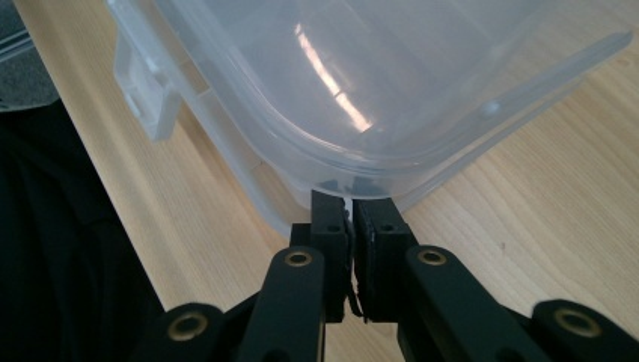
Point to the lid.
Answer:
[354, 177]

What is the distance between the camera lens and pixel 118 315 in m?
0.256

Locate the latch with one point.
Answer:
[146, 89]

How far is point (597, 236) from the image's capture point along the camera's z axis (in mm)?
232

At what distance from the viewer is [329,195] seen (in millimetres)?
101

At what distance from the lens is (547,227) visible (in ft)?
0.771

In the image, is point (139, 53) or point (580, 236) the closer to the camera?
point (139, 53)

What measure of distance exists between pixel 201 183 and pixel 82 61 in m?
0.172

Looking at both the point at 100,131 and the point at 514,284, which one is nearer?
the point at 514,284

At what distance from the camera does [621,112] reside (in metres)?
0.264

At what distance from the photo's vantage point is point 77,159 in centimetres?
31.5

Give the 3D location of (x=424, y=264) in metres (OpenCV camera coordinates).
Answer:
(0.022, 0.017, 0.067)

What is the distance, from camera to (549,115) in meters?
0.265

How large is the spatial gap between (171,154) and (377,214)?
0.222 meters

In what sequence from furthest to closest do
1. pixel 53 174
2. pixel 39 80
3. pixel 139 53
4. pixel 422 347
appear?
pixel 39 80, pixel 53 174, pixel 139 53, pixel 422 347

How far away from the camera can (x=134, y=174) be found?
257 millimetres

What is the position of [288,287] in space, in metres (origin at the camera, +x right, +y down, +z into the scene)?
(-0.006, 0.020, 0.061)

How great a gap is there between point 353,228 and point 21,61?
1.512m

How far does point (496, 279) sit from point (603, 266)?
0.248ft
